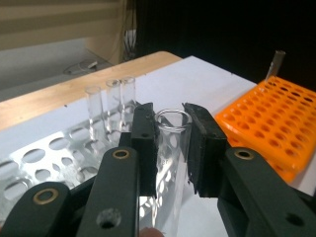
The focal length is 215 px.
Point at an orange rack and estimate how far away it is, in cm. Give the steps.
Pixel: (283, 118)
Opposite edges: (249, 90), (313, 152)
Apparent size = √((313 - 249)² + (152 - 90)²) = 89 px
True size ≈ 14.1 cm
Distance = focal length × true size / apparent size = 215 × 14.1 / 89 = 34.1 cm
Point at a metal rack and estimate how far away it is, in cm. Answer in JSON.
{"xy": [12, 173], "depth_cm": 17.1}
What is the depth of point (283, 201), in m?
0.052
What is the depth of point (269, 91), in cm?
38.9
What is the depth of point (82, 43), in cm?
233.6
